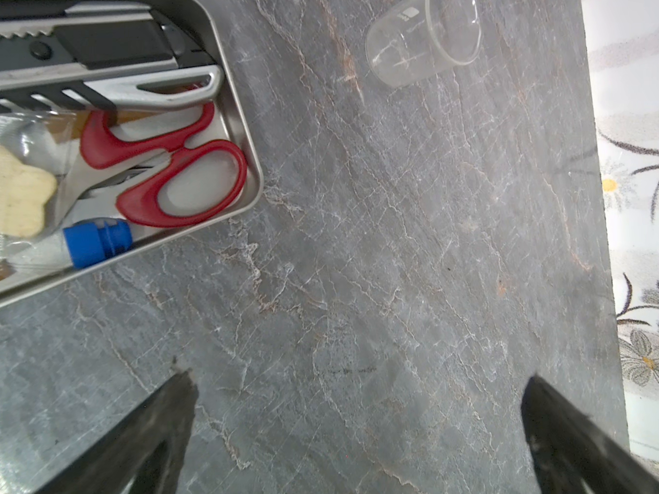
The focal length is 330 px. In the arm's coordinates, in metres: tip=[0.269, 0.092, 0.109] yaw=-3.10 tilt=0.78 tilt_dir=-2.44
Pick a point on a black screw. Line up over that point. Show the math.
Black screw: pixel (39, 48)
Spot straight below the gripper: (241, 301)
Offset right in the image ≈ -0.073 m
Offset up in the image ≈ 0.099 m
Image right, in the arm's axes = (cos(yaw), sin(yaw)) = (cos(-3.10), sin(-3.10)) = (-0.999, -0.042)
Image up, in the arm's axes = (-sin(yaw), cos(yaw)) = (0.042, -0.999)
Move = offset right × image right + offset up × image up = -0.073 × (-0.999, -0.042) + 0.099 × (0.042, -0.999) = (0.077, -0.096) m
Goal = tip + move = (0.269, 0.092) + (0.077, -0.096) = (0.346, -0.004) m
Length of the move = √(0.077² + (-0.096)²) = 0.123 m
Lined up already (within 0.02 m)? 0.123 ≥ 0.02, so no
